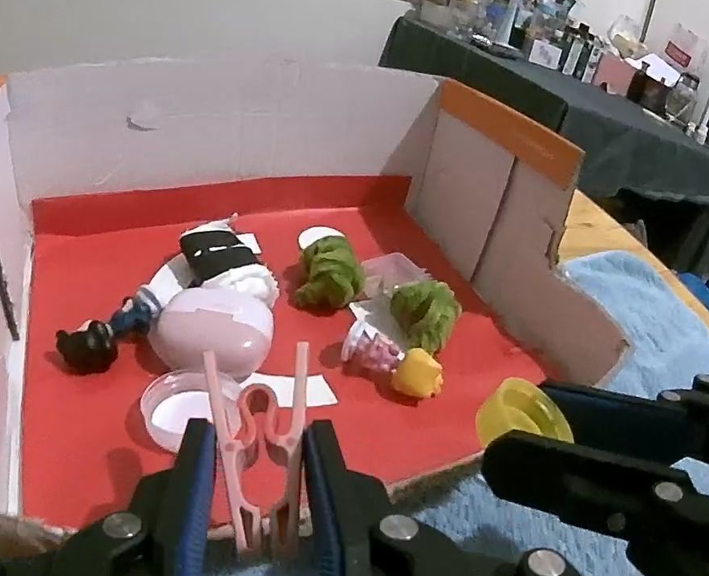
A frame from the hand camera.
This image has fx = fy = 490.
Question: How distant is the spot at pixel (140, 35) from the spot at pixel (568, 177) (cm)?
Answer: Approx. 117.4 cm.

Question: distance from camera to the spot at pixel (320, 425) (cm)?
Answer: Approx. 11.6 cm.

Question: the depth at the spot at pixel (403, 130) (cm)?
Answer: Approx. 32.5 cm.

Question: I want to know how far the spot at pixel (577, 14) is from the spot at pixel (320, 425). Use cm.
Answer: Approx. 172.5 cm.

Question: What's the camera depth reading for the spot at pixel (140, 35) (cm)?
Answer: Approx. 103.8 cm.

